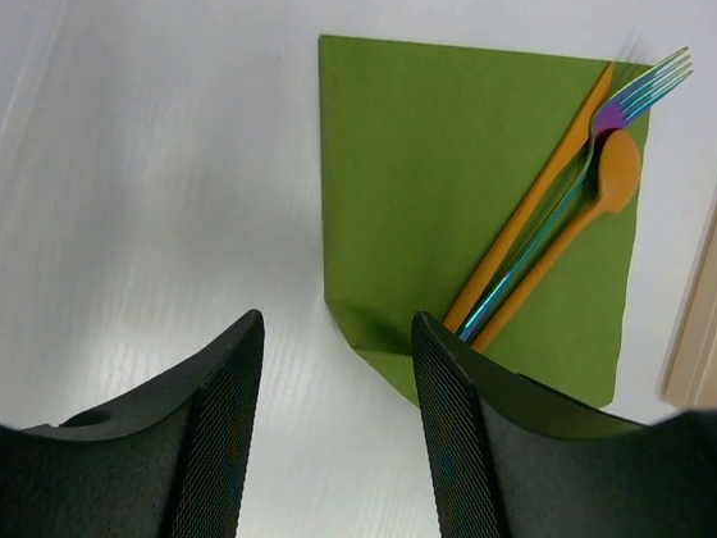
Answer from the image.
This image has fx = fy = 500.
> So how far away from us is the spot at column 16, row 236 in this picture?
about 155mm
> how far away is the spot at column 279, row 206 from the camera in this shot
about 194mm
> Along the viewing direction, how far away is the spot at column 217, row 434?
about 93mm
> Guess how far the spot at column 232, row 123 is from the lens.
about 179mm
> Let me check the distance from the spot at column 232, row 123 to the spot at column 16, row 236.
about 79mm
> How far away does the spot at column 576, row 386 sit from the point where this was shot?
about 304mm
